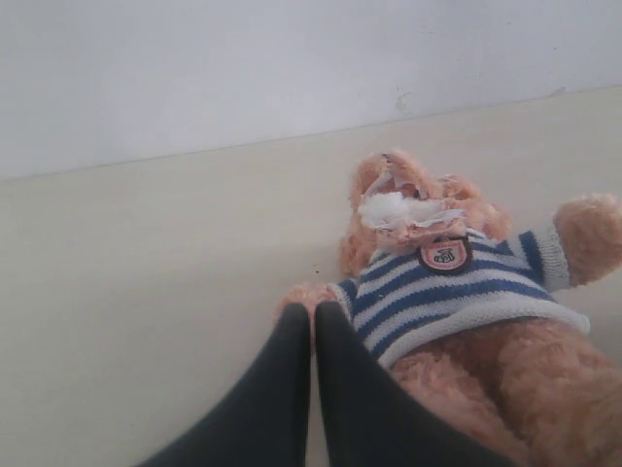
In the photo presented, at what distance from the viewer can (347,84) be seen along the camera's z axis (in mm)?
639

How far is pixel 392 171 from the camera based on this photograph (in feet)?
1.18

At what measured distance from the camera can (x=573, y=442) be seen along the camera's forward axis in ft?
0.63

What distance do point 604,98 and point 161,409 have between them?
665 mm

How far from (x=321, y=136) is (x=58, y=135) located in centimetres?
34.5

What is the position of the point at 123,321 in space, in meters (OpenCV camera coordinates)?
(-0.155, 0.092, 0.404)

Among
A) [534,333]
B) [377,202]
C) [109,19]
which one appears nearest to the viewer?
[534,333]

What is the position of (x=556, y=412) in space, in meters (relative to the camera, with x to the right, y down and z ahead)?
(0.104, 0.084, 0.203)

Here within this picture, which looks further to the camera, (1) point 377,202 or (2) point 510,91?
(2) point 510,91

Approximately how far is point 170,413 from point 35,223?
1.152ft

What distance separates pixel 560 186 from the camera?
491 millimetres

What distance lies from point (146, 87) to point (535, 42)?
0.51 metres

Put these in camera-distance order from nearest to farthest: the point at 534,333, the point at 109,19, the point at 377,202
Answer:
the point at 534,333 < the point at 377,202 < the point at 109,19

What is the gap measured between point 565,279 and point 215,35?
1.527 feet

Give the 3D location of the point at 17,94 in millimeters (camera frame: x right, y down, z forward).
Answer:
(-356, -143, 591)

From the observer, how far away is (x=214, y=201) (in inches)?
21.82

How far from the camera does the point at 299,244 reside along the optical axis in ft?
1.52

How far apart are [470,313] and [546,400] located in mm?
55

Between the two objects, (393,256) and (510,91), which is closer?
(393,256)

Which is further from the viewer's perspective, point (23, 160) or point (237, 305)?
point (23, 160)

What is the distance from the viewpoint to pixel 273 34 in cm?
58.7

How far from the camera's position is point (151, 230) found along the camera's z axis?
519 mm

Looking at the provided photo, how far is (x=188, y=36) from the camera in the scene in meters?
0.57
